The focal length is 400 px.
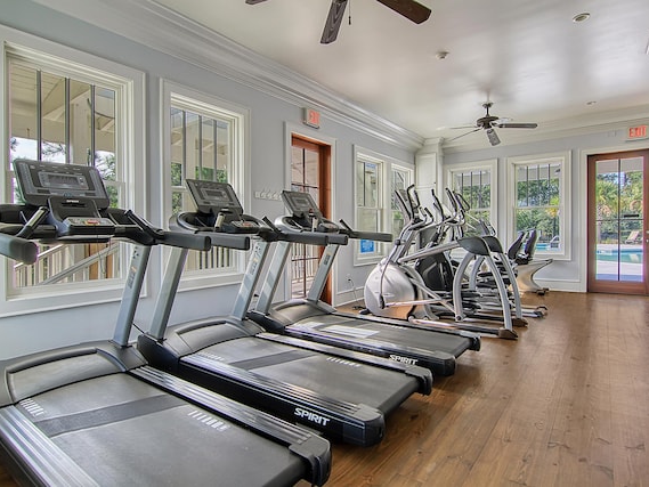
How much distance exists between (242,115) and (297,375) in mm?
2855

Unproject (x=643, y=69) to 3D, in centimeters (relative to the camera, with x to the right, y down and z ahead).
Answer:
(359, -197, 446)

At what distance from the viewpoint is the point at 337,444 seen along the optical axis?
1.96 m

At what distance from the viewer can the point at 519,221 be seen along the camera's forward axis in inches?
284

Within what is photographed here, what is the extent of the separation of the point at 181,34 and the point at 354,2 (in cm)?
149

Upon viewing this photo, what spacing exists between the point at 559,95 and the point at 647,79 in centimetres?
92

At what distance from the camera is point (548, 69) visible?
445 centimetres

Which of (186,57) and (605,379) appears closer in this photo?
(605,379)

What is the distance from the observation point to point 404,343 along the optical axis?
3.08m

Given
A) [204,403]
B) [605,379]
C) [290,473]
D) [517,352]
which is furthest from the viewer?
[517,352]

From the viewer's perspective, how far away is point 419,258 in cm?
446

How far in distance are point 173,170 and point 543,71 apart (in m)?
4.18

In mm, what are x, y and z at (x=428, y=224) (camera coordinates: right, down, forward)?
(1246, -234, 4768)

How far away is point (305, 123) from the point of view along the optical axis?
196 inches

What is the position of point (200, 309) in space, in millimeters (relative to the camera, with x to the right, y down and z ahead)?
(-1179, 627, 3781)

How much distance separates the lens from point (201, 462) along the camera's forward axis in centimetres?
146

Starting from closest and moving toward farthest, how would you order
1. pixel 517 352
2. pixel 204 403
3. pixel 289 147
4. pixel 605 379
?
1. pixel 204 403
2. pixel 605 379
3. pixel 517 352
4. pixel 289 147

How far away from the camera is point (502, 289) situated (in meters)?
3.87

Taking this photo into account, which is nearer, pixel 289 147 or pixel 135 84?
pixel 135 84

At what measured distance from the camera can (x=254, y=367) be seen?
2.51 meters

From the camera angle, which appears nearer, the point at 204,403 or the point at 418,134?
the point at 204,403

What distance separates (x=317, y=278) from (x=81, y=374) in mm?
2268

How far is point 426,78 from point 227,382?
4.07 m
